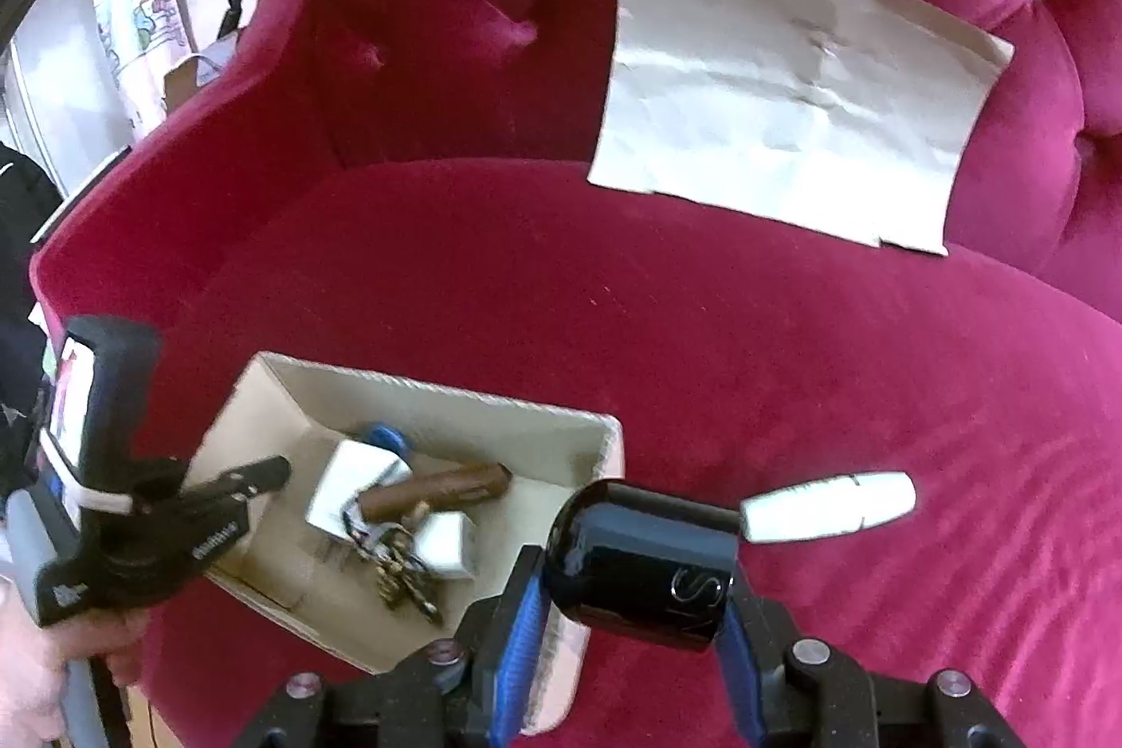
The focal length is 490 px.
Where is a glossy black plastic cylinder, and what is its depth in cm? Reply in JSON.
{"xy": [644, 564], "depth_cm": 9.5}
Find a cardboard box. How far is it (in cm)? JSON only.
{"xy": [289, 406], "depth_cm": 24.1}
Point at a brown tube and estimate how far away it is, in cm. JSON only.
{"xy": [467, 485], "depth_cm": 22.0}
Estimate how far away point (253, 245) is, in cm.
38.3
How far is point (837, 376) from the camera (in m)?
0.269
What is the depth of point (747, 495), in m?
0.237
